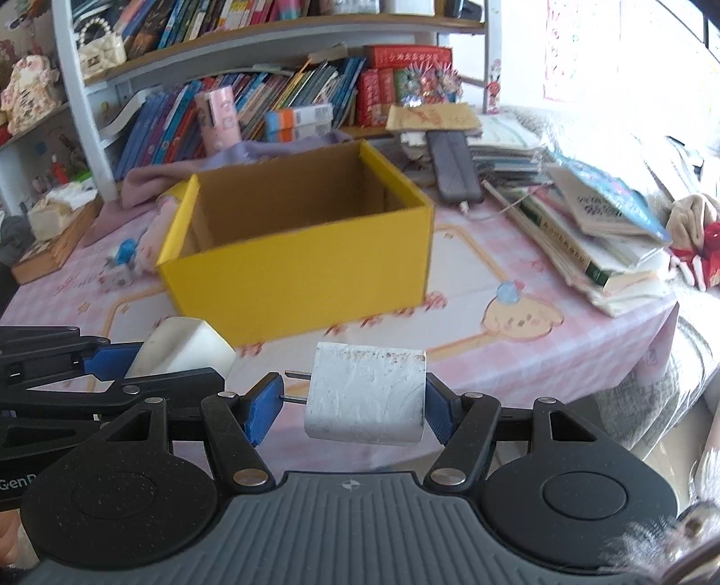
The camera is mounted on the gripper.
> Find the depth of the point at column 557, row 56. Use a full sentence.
In this image, the depth of the point at column 557, row 56 is roughly 0.84m.
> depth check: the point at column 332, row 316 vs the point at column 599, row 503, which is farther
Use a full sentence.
Comparing the point at column 599, row 503 and the point at column 332, row 316, the more distant object is the point at column 332, row 316.
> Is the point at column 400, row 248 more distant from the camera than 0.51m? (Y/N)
N
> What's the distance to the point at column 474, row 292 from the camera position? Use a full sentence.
From where the picture was taken, the point at column 474, row 292 is about 0.37m away.
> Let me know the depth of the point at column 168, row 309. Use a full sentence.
The point at column 168, row 309 has a depth from the camera of 0.38m.
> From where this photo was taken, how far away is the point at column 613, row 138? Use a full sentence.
In camera coordinates, the point at column 613, row 138 has a depth of 0.89m.
